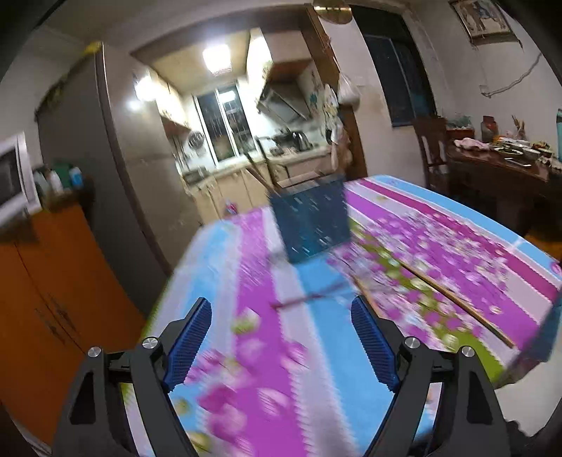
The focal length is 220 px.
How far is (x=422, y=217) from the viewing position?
42.0 centimetres

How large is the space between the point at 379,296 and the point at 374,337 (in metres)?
0.222

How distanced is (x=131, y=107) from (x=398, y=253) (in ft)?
3.976

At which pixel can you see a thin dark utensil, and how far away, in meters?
[309, 297], 0.319 meters

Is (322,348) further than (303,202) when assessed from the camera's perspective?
No

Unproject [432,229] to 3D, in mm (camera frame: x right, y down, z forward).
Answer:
(313, -20, 366)

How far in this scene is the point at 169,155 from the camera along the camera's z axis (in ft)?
3.693

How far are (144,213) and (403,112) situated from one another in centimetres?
210.4

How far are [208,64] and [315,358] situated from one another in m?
3.171

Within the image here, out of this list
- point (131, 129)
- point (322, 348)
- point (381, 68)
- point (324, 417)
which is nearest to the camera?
point (324, 417)

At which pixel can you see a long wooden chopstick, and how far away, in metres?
(457,302), 0.206 metres

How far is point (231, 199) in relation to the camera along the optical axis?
3160mm

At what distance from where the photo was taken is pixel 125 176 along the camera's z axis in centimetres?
69.3

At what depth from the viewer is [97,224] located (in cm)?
74.2

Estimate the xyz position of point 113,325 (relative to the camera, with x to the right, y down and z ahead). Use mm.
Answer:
(-673, 347, 629)

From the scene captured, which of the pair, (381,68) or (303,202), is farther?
(381,68)

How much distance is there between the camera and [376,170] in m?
1.549

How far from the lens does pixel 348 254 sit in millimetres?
390

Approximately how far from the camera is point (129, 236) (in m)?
0.790
